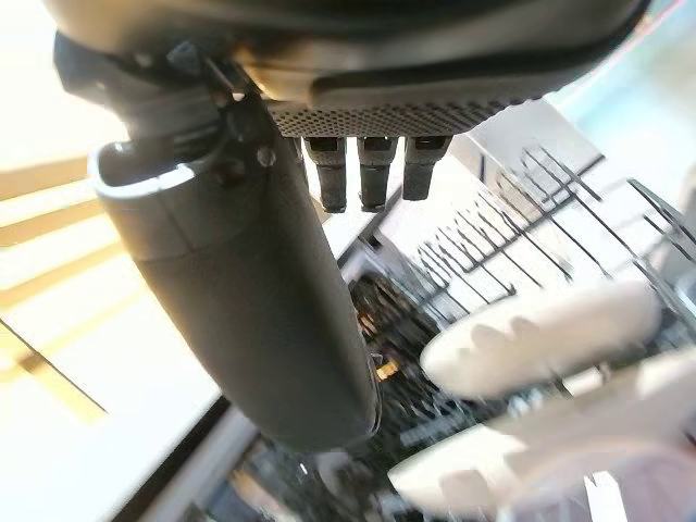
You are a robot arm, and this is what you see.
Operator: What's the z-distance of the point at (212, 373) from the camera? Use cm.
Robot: 7.1
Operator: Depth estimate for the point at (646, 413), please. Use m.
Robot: 0.204
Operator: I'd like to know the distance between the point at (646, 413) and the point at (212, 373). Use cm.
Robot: 26.2
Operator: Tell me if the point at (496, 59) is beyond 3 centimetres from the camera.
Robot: Yes
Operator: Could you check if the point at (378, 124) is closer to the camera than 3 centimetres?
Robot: No
